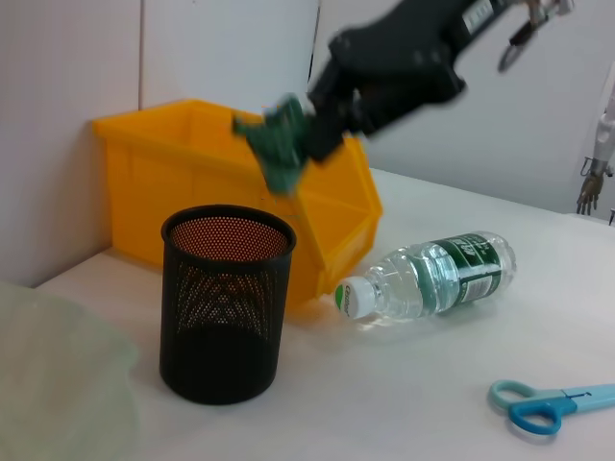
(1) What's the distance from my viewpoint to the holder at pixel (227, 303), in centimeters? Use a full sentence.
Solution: The holder at pixel (227, 303) has a depth from the camera of 34.3 centimeters.
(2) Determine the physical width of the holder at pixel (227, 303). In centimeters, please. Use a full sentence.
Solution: The real-world width of the holder at pixel (227, 303) is close to 7.6 centimeters.
